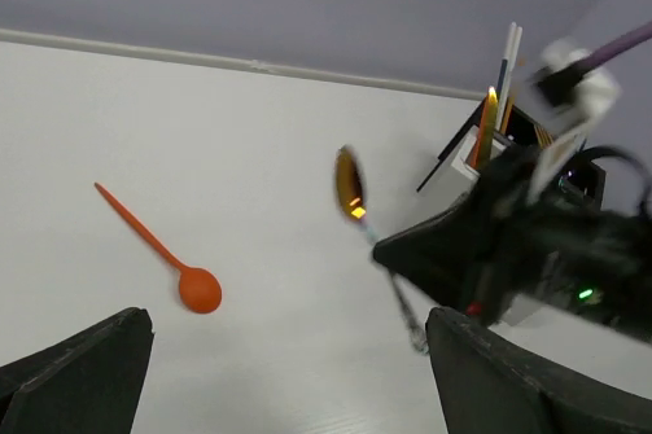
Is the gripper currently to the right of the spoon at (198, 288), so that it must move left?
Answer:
Yes.
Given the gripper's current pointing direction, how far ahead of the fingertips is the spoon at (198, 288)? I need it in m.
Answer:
0.192 m.
